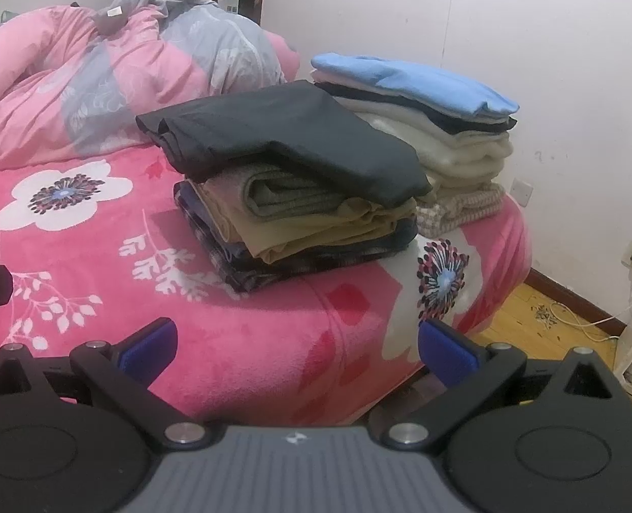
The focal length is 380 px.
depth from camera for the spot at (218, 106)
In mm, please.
About 382 mm
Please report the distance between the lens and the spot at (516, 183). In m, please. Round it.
About 1.27 m
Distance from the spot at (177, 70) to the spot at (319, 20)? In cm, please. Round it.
About 126 cm
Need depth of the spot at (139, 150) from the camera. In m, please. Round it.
About 0.67 m
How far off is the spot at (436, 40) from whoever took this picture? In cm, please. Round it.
About 127 cm
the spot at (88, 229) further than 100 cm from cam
No
